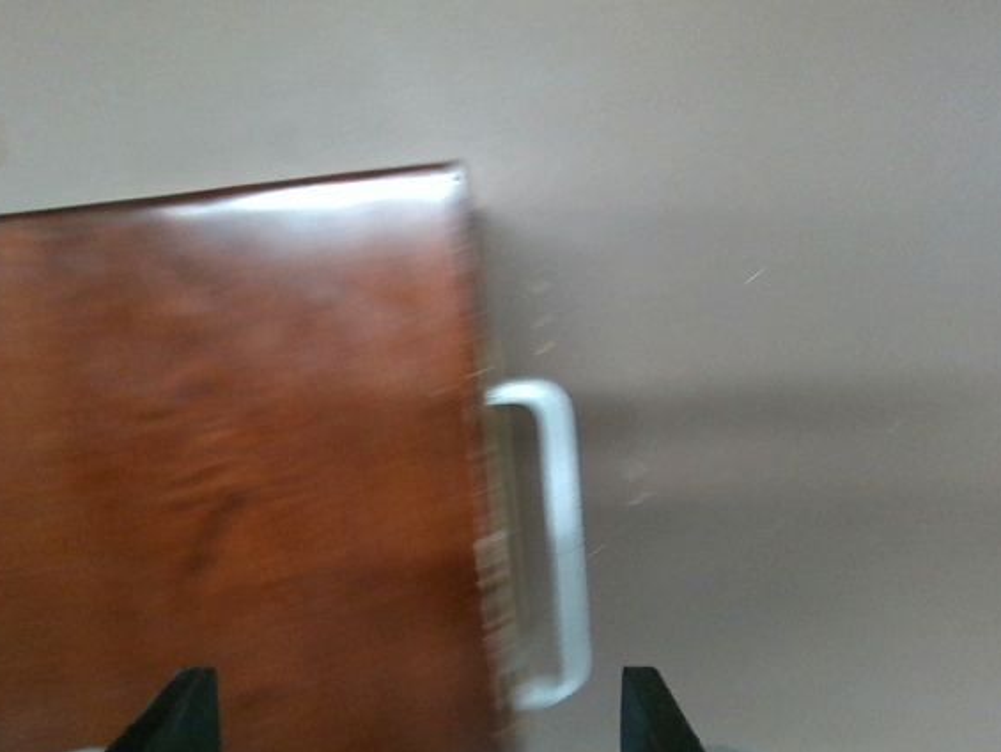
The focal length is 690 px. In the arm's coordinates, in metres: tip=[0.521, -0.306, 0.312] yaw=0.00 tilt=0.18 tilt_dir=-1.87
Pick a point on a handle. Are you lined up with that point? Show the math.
Handle: at (551, 407)
Where the gripper would land: (453, 517)
Offset right in the image ~ 0.053 m
Offset up in the image ~ -0.003 m
Image right, in the arm's axes = (cos(yaw), sin(yaw)) = (cos(0.00), sin(0.00)) = (1.000, 0.000)
Image up, in the arm's axes = (-sin(yaw), cos(yaw)) = (0.000, 1.000)
Move = offset right * image right + offset up * image up = 0.053 * (1.000, 0.000) + (-0.003) * (0.000, 1.000) = (0.053, -0.003) m
Target = tip + move = (0.521, -0.306) + (0.053, -0.003) = (0.574, -0.309) m
Length of the move = sqrt(0.053**2 + (-0.003)**2) = 0.053 m
Lined up (within 0.02 m)? 0.053 >= 0.02, so no
